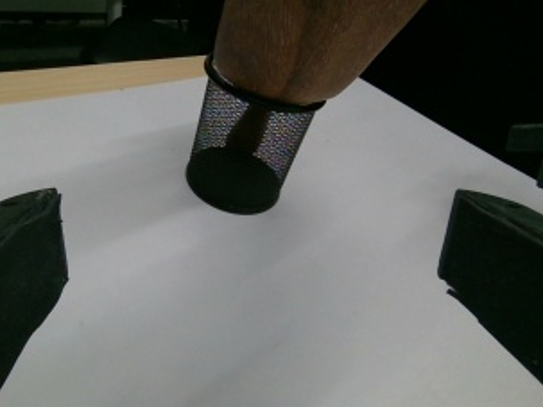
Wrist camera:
How much distance separates the camera from pixel (522, 307) in cm? Use a full sentence.
Answer: The range from the camera to pixel (522, 307) is 7.7cm.
Note to self: check how much farther pixel (366, 133) is from the camera than pixel (224, 235). [cm] Use a full sentence.
Answer: The distance from the camera to pixel (366, 133) minus the distance to pixel (224, 235) comes out to 21.0cm.
Estimate the distance that separates pixel (68, 169) and pixel (15, 268). [cm] Use a full sentence.
Answer: Pixel (68, 169) and pixel (15, 268) sit about 24.7cm from each other.
What is the distance between the camera and pixel (353, 60) in cm? Use a full sentence.
Answer: From the lens, pixel (353, 60) is about 21.0cm away.
What distance separates pixel (68, 169) from the camera in cm? Use a full sentence.
Answer: The range from the camera to pixel (68, 169) is 28.5cm.
pixel (389, 15) or pixel (15, 268) nearer to camera
Use a full sentence.
Answer: Measured from the camera, the closer of pixel (389, 15) and pixel (15, 268) is pixel (15, 268).
